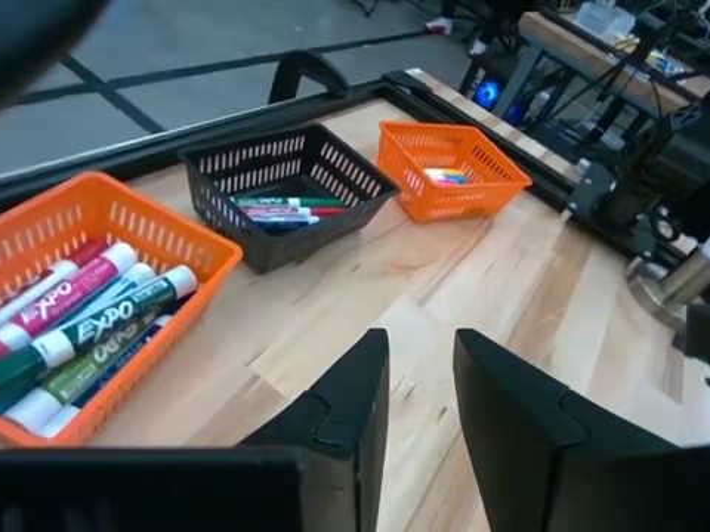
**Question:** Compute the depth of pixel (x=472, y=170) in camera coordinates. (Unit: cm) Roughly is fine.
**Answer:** 59 centimeters

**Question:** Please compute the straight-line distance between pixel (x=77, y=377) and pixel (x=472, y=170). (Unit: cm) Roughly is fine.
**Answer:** 47 centimeters

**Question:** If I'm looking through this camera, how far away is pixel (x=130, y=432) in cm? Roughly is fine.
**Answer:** 26 centimeters

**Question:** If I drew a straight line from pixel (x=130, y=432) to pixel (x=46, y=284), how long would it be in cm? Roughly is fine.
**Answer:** 10 centimeters

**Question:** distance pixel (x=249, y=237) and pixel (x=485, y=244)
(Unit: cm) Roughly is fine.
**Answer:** 27 centimeters

